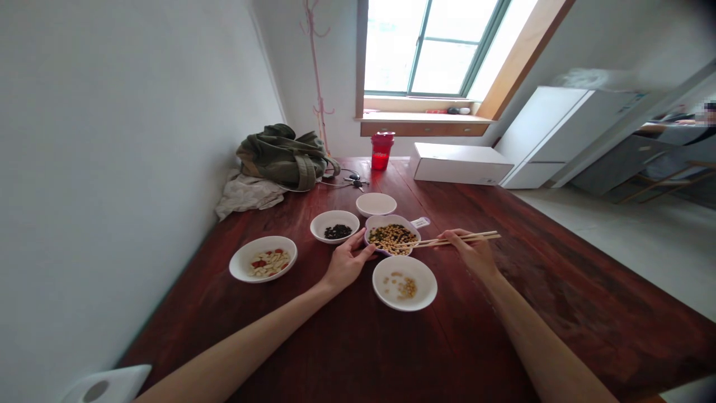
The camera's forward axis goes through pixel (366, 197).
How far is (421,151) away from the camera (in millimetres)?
720

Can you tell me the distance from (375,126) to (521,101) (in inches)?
58.78

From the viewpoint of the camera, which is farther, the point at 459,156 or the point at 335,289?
the point at 459,156

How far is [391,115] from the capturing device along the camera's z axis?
1.83 meters

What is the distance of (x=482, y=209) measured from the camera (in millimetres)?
599

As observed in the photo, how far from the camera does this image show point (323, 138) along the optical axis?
164.0 centimetres

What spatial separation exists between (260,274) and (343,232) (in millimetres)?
210

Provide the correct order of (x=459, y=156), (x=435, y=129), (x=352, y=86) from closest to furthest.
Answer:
(x=459, y=156), (x=352, y=86), (x=435, y=129)

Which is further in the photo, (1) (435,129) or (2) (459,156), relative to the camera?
(1) (435,129)

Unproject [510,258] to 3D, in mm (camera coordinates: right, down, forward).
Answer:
(358, 200, 440)

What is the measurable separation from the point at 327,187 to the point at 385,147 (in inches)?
12.57

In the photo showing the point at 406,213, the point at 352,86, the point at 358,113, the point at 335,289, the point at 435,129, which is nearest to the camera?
the point at 335,289

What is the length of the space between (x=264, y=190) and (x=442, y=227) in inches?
21.81

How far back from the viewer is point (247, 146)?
1.841 feet

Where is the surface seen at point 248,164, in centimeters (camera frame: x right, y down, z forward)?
(-38.0, -14.5, 56.6)

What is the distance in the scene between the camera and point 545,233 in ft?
1.70

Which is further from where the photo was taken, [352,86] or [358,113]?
[358,113]

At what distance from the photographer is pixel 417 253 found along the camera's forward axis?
45.7 centimetres

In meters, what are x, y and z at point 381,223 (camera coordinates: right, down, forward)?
(0.040, 0.093, 0.487)

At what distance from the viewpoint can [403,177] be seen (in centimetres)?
76.5

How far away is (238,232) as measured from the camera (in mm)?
465

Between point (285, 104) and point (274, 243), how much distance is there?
1490 millimetres

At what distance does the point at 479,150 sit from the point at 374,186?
519 millimetres
